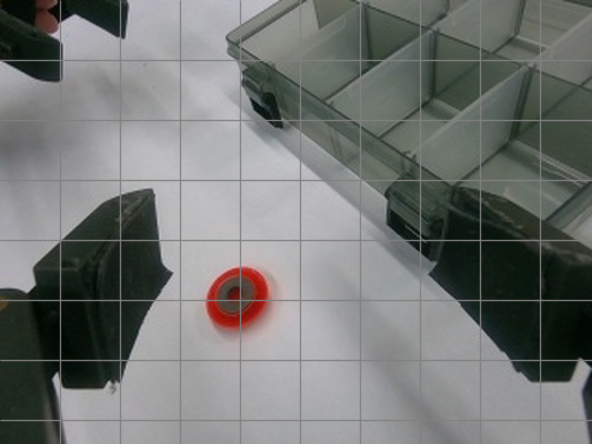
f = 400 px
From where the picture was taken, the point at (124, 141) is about 274 millimeters away.
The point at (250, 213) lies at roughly 208 millimeters from the camera.
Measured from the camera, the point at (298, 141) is 228 millimeters away.
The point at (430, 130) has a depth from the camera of 211 millimeters.
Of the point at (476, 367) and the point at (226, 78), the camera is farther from the point at (226, 78).
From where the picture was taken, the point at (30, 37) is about 184 millimeters away.
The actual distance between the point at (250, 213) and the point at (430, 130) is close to 102 millimeters.
